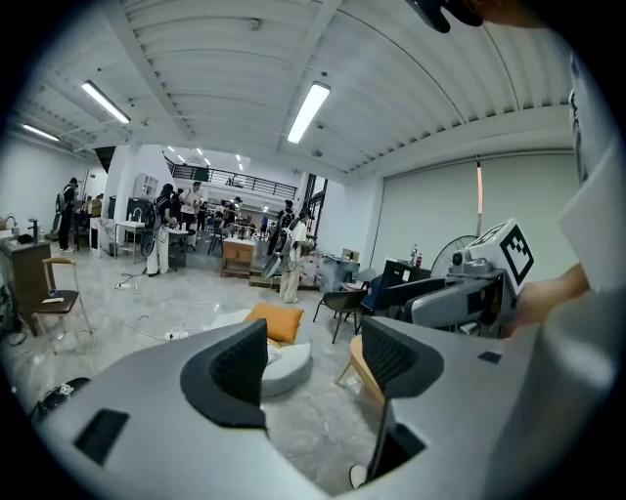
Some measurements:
So how far is point column 275, row 135 from point column 317, row 268? Use meters.
=> Approx. 2.75m
What's the depth to point column 348, row 139? Use meters.
=> Approx. 2.09m
Any idea how far point column 349, row 193 is from point column 288, row 240? Use meters.
=> Approx. 2.08m
For this photo, is point column 288, row 240 or point column 349, row 193 closer to the camera?
=> Point column 288, row 240
How far are point column 348, row 139 and point column 379, row 136 from each other? Use meters.
=> Approx. 0.51m
Give me the range from the camera to point column 275, row 135. Use meters.
=> Approx. 2.12m
